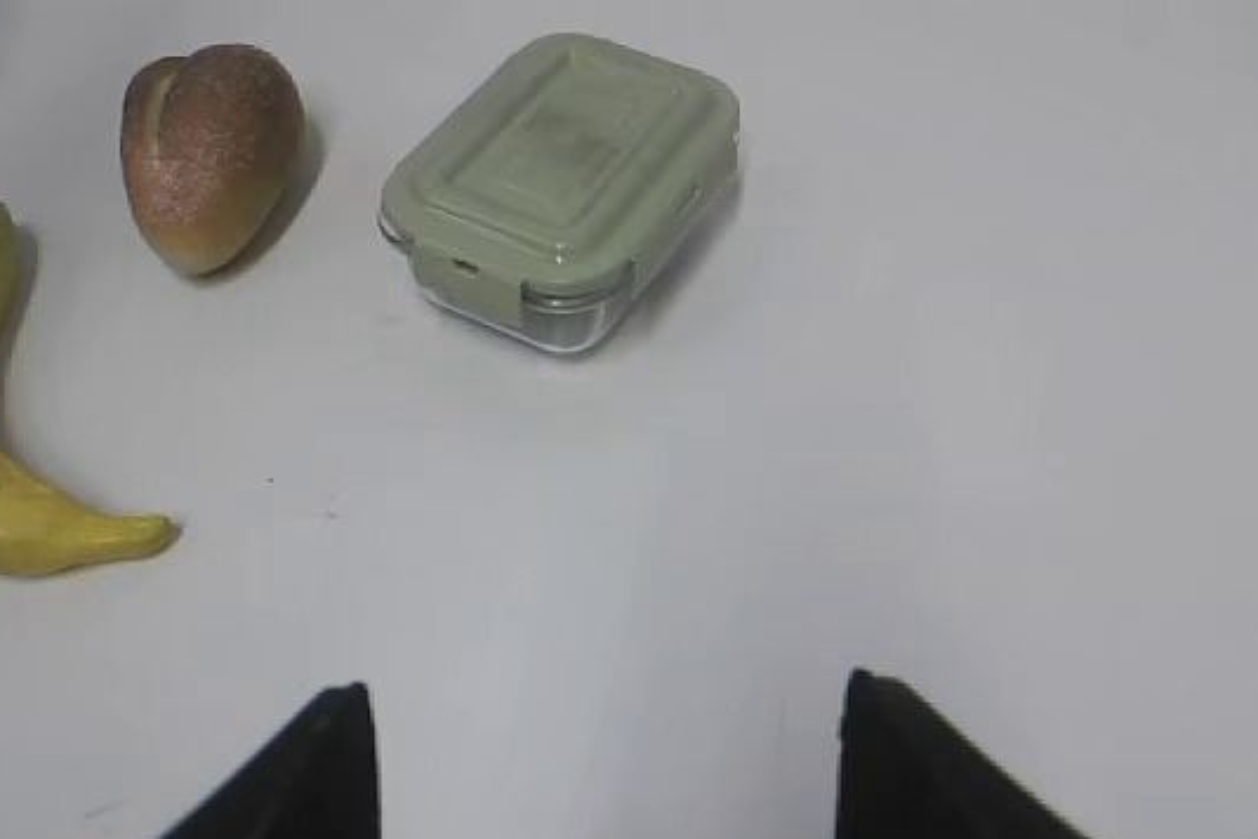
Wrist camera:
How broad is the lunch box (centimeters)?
14.0 centimeters.

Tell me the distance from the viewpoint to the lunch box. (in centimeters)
43.1 centimeters.

